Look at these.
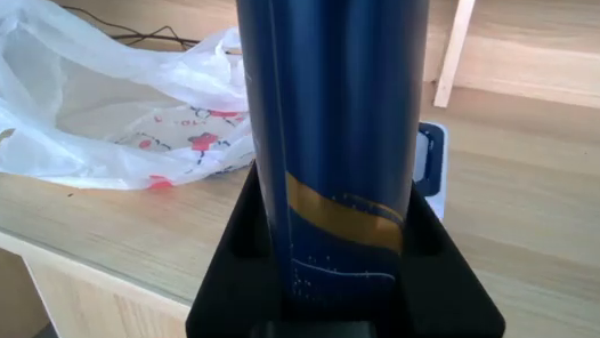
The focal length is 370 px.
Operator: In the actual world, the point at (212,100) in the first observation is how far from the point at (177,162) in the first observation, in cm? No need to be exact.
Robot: Around 19 cm, point to point.
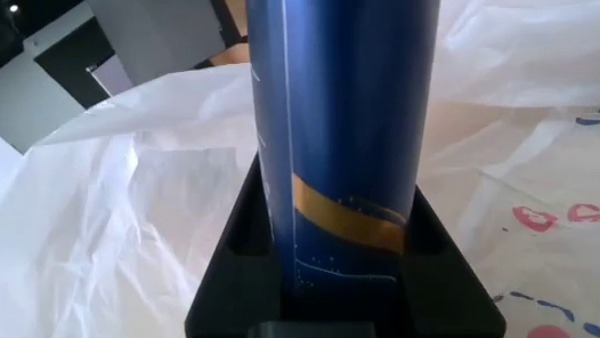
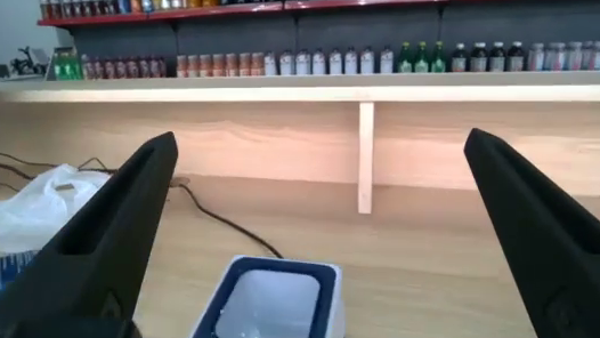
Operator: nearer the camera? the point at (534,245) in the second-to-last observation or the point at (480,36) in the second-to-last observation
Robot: Going with the point at (534,245) in the second-to-last observation.
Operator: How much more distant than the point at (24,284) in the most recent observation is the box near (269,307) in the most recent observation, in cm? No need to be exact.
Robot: Roughly 24 cm.
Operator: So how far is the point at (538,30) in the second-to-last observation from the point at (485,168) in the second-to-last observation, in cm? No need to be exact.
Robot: Approximately 8 cm.
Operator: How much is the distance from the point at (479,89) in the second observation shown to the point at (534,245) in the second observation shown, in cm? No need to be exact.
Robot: Looks like 9 cm.
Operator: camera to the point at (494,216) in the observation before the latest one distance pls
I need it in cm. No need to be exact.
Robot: I'd say 20 cm.
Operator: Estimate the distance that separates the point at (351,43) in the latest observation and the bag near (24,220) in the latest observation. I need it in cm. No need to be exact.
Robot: About 189 cm, straight-line.
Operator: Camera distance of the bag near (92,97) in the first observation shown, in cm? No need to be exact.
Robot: It's 47 cm away.
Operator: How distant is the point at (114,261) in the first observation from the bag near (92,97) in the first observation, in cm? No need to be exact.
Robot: approx 27 cm
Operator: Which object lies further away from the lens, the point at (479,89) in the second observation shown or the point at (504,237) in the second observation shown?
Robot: The more distant is the point at (479,89) in the second observation shown.
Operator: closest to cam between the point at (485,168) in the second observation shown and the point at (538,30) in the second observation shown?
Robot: Pretty sure it's the point at (538,30) in the second observation shown.
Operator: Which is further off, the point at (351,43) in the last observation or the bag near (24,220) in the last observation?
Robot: It's the point at (351,43) in the last observation.
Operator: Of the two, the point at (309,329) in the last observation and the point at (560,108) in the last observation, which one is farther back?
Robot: The point at (560,108) in the last observation, it's more distant.
